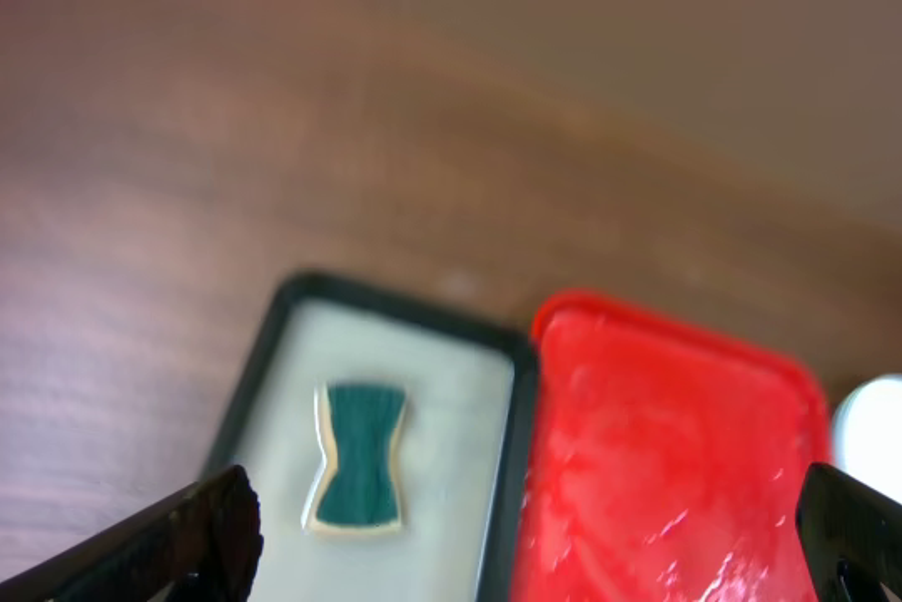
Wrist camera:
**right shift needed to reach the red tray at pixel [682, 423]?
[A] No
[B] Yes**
[B] Yes

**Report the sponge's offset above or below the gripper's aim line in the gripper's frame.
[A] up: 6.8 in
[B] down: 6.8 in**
[B] down: 6.8 in

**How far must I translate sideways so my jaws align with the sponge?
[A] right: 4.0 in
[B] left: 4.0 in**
[B] left: 4.0 in

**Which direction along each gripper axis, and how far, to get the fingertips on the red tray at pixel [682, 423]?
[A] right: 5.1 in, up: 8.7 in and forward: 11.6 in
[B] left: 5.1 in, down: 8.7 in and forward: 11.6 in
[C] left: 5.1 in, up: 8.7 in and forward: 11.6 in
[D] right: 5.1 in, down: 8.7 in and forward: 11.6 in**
[D] right: 5.1 in, down: 8.7 in and forward: 11.6 in

